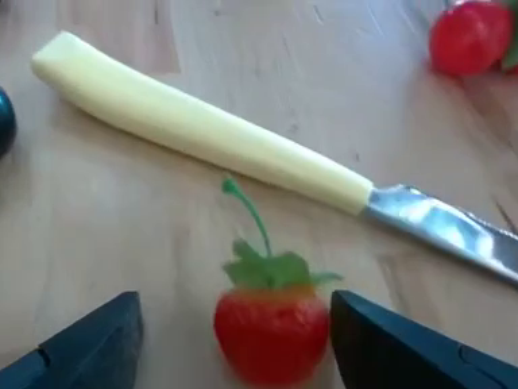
Along the camera's viewing axis, the red strawberry near (273, 312) is 9.5 centimeters out.
The lateral and vertical move bringing the gripper in line with the red strawberry near (273, 312) is 0.5 centimeters right and 0.8 centimeters up.
